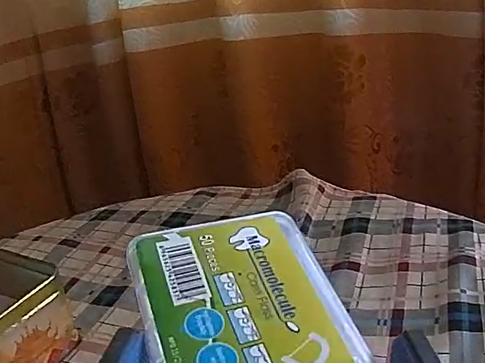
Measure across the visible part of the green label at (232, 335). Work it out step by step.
Real span ≈ 4.1 cm
Endpoints: (164, 356), (327, 307)
Span in pixels = √((327 - 164)² + (356 - 307)²) = 170 px
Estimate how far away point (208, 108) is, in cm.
71.4
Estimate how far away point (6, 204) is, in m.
0.751
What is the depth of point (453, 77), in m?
0.588
